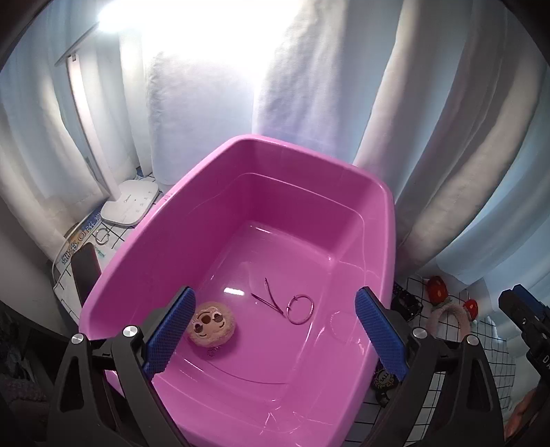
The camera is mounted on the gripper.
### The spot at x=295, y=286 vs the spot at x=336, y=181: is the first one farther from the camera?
Yes

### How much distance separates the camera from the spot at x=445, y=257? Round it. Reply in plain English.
The spot at x=445, y=257 has a depth from the camera of 0.31 m.

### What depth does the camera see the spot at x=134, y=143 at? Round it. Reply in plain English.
The image puts the spot at x=134, y=143 at a depth of 0.41 m.

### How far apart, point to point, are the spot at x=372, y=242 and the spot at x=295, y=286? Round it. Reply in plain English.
The Euclidean distance from the spot at x=372, y=242 to the spot at x=295, y=286 measures 0.17 m.

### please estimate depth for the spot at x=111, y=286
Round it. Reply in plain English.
The depth of the spot at x=111, y=286 is 0.15 m.

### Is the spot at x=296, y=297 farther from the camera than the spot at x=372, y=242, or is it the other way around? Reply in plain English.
Comparing the spot at x=372, y=242 and the spot at x=296, y=297, the more distant object is the spot at x=296, y=297.

